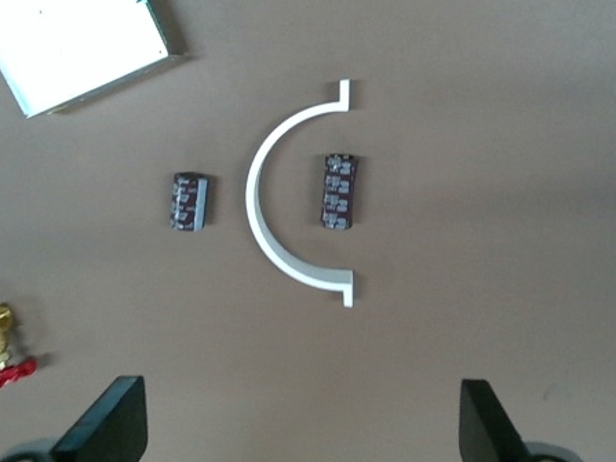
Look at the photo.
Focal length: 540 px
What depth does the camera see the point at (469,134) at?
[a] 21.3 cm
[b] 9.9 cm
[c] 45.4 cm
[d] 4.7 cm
c
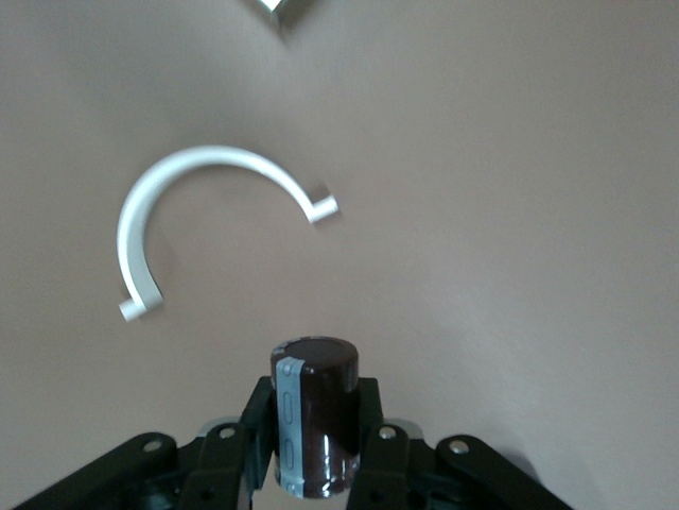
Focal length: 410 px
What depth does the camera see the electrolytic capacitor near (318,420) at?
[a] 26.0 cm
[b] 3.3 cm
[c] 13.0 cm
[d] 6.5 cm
c
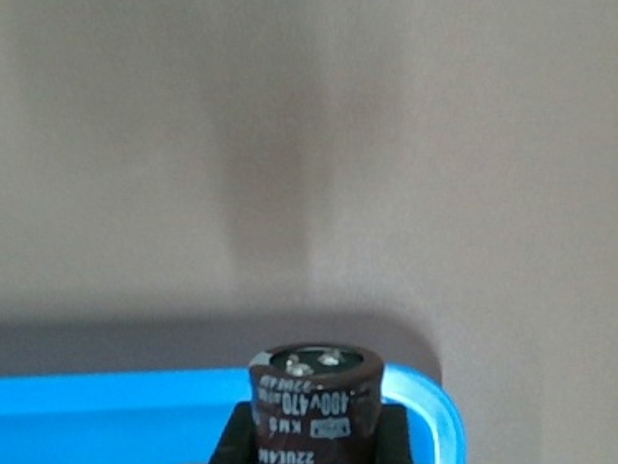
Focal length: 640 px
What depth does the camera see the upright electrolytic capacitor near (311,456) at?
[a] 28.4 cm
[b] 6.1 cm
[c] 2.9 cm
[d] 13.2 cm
d
